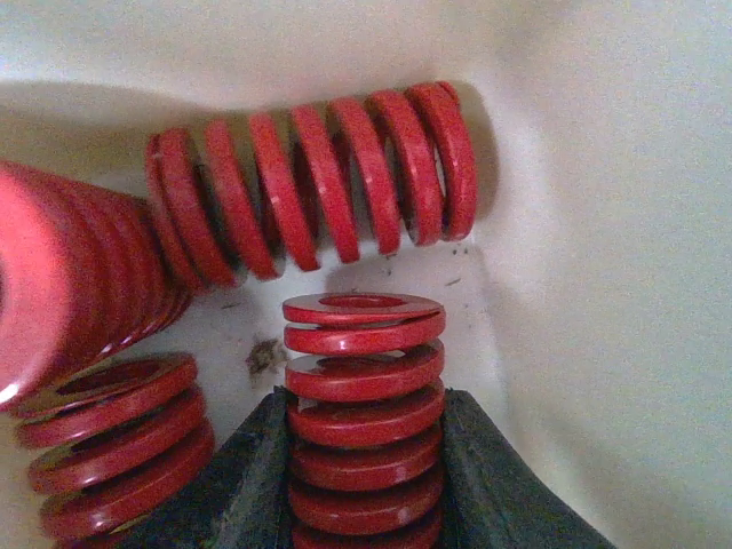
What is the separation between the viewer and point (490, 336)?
0.367 feet

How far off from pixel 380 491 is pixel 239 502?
27 mm

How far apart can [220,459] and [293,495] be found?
19 mm

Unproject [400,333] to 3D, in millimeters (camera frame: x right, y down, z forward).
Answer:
(5, 10, 80)

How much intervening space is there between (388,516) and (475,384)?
4.6 centimetres

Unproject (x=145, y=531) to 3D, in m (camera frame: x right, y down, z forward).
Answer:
(-0.027, 0.030, 0.052)

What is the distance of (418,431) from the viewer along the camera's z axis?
7.9 centimetres

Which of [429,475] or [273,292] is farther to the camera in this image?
[273,292]

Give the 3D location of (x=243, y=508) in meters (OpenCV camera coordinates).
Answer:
(-0.018, 0.032, 0.061)

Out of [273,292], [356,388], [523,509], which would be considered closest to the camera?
[523,509]

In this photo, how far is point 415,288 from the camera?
0.108 m

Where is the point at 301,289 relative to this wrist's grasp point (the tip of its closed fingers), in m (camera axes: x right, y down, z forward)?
(-0.017, -0.031, 0.009)

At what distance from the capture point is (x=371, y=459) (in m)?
0.077

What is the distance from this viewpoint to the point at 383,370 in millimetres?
81

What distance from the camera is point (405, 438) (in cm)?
7.8

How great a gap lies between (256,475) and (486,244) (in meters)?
0.072

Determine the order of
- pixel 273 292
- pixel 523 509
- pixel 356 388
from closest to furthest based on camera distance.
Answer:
1. pixel 523 509
2. pixel 356 388
3. pixel 273 292

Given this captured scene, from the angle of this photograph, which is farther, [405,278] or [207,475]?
[405,278]

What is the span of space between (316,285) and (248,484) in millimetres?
50

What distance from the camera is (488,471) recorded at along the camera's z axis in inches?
2.53

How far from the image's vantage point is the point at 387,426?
0.250 ft

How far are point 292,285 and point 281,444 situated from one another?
1.47 inches

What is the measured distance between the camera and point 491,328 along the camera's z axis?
0.366 ft

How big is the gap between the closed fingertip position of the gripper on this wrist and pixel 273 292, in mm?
40

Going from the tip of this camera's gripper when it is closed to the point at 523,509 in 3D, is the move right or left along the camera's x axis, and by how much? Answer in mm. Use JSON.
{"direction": "right", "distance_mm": 18}

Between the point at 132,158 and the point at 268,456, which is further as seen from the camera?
the point at 132,158
